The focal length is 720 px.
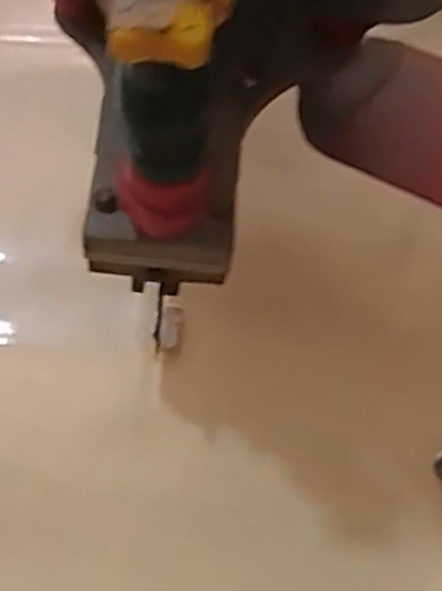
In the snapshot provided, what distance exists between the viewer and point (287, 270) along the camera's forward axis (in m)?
0.443

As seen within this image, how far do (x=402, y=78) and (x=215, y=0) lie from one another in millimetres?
206

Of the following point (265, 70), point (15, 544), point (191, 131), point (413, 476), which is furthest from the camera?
point (413, 476)

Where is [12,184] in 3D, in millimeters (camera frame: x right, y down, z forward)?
(-139, -74, 475)

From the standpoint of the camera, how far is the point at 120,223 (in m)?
0.308

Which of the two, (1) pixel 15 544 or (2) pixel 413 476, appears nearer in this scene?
(1) pixel 15 544

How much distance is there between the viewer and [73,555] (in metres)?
0.378

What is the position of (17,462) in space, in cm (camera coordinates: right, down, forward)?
(-10.9, 8.9, 39.1)

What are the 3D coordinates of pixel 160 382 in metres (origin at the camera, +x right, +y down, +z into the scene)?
(-0.035, 0.049, 0.417)

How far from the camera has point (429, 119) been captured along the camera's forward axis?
34.7 cm

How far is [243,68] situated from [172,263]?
0.097m

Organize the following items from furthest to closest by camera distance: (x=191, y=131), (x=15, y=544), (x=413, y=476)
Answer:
(x=413, y=476) > (x=15, y=544) > (x=191, y=131)

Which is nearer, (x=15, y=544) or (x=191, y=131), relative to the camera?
(x=191, y=131)

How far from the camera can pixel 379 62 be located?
0.385 meters

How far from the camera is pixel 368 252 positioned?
1.447 ft

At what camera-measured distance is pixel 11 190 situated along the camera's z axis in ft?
1.551

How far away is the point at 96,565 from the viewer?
377 mm

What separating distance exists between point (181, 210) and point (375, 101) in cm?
14.6

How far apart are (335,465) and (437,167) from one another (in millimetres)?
180

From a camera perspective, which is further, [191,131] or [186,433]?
[186,433]

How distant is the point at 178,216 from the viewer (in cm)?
28.6

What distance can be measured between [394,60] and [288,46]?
0.080 m

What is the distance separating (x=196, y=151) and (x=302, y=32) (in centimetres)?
9.9
